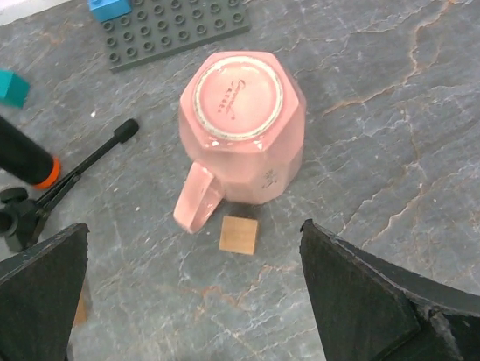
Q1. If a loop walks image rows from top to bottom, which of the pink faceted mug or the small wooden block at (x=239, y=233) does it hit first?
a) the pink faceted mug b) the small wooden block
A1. a

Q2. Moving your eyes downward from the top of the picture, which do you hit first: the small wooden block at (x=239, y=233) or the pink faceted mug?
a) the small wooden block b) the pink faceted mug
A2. b

